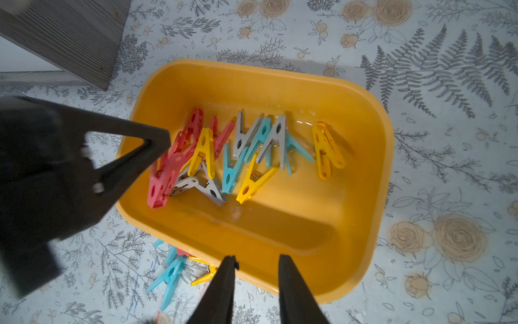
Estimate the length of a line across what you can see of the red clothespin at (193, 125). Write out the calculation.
Real size ≈ 4.3 cm
Edge pixels: (188, 141), (200, 109)
Apparent size = √((200 - 188)² + (141 - 109)²) = 34 px
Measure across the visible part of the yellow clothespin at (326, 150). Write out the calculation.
Real size ≈ 2.3 cm
Edge pixels: (315, 152), (338, 148)
Apparent size = √((338 - 315)² + (152 - 148)²) = 23 px
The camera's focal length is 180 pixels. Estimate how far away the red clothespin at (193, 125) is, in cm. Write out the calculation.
Distance = focal length · real size / apparent size = 180 · 4.3 / 34 = 22.8 cm
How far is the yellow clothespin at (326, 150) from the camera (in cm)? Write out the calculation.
Distance = focal length · real size / apparent size = 180 · 2.3 / 23 = 18.0 cm
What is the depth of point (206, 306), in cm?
6.2
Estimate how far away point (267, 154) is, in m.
0.21
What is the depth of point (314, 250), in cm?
18.8
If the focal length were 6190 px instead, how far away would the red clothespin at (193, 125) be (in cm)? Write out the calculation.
Distance = focal length · real size / apparent size = 6190 · 4.3 / 34 = 782.9 cm
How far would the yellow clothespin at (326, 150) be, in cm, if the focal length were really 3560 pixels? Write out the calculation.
Distance = focal length · real size / apparent size = 3560 · 2.3 / 23 = 356.0 cm
